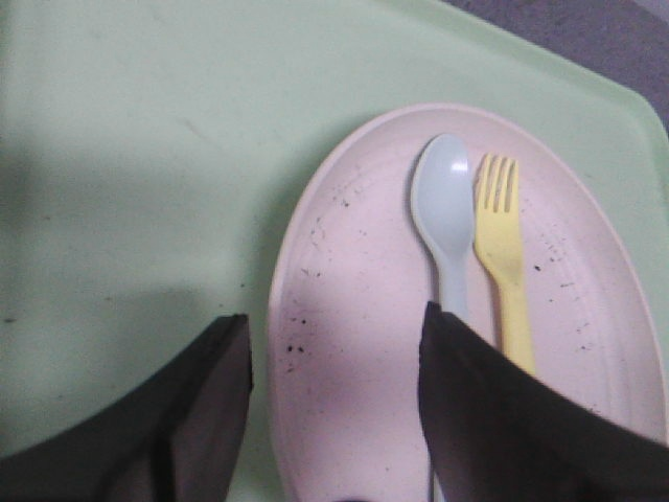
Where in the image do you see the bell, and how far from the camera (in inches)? I can't answer that: there isn't a bell in the photo.
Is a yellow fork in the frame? yes
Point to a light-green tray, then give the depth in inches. column 136, row 158, 6.4 inches
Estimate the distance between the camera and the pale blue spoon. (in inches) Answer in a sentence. Seen from the camera, the pale blue spoon lies at a depth of 8.7 inches.
